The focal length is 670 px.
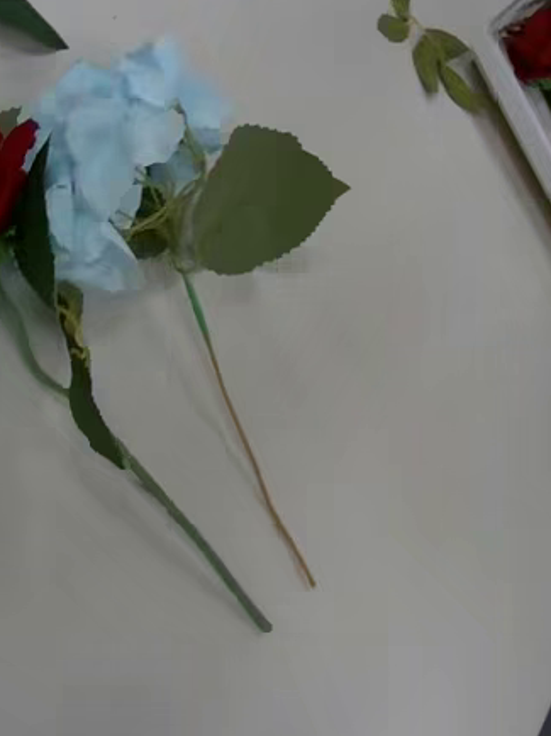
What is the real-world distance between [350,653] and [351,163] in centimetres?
37.2

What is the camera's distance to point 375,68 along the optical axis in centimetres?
61.9

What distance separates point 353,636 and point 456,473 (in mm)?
171

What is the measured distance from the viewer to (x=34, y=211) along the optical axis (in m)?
0.27

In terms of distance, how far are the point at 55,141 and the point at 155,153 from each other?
0.145ft

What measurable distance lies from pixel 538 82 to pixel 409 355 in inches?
18.02

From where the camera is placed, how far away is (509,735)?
0.47m

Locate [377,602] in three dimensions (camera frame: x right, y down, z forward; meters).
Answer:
(0.066, 0.153, 0.425)

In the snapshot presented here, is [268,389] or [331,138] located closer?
[268,389]

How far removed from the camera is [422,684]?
1.414ft

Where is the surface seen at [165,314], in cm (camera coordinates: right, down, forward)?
(-6.4, -3.0, 38.5)

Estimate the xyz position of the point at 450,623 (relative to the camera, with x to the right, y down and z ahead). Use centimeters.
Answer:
(12.4, 18.2, 46.5)

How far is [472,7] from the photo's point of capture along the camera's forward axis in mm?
798

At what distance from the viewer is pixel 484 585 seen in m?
0.50

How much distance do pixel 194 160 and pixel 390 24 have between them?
398 mm

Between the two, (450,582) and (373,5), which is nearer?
(450,582)

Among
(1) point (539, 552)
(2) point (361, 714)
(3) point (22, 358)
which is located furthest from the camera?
(1) point (539, 552)

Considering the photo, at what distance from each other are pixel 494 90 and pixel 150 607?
2.115ft

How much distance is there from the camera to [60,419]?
0.32m

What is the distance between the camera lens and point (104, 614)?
30.8 cm

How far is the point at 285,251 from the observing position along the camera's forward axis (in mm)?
432

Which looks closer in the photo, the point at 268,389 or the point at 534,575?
the point at 268,389

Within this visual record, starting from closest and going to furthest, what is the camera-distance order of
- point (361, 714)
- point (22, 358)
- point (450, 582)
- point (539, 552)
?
1. point (22, 358)
2. point (361, 714)
3. point (450, 582)
4. point (539, 552)
